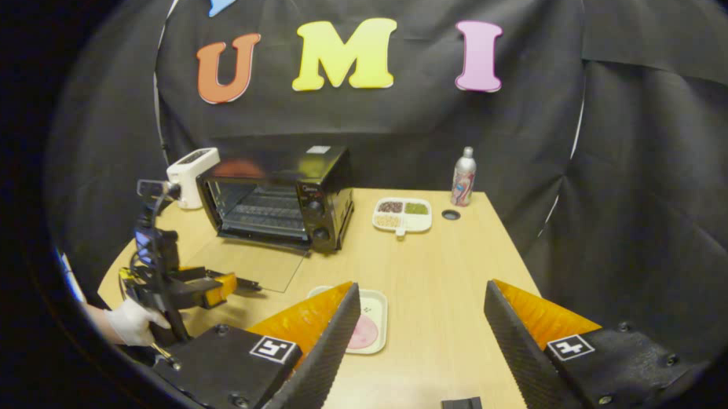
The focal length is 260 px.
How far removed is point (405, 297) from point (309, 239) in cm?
25.7

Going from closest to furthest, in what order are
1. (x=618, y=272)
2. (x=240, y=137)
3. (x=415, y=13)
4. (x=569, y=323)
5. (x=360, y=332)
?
1. (x=569, y=323)
2. (x=360, y=332)
3. (x=618, y=272)
4. (x=415, y=13)
5. (x=240, y=137)

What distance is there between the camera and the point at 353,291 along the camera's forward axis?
0.475ft

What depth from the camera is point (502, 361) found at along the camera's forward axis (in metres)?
0.275

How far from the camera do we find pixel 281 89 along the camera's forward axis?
76.5 centimetres

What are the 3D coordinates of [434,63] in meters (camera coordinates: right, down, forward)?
(0.206, -0.521, 0.671)

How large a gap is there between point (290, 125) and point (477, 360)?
0.912m

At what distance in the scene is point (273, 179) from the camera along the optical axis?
1.628ft

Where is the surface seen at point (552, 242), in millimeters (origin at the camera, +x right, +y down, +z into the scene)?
(762, 196, 812)

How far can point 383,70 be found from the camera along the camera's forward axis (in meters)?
0.717

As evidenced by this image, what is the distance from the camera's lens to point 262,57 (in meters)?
0.693

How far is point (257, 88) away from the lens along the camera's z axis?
74.8 centimetres

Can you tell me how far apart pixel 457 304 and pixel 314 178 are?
384 millimetres

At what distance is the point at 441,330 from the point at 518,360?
33.5 centimetres

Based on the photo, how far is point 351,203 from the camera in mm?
696

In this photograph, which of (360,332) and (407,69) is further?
(407,69)

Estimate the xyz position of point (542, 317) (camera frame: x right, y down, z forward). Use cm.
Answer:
(7.9, 6.4, 8.5)

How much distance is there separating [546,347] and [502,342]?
0.128 ft

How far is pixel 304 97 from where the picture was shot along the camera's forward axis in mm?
788

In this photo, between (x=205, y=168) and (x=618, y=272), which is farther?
(x=205, y=168)

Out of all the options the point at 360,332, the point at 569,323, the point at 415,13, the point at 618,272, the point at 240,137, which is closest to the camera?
the point at 569,323

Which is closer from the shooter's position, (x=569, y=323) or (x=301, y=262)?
(x=569, y=323)

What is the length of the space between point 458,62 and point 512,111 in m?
0.268
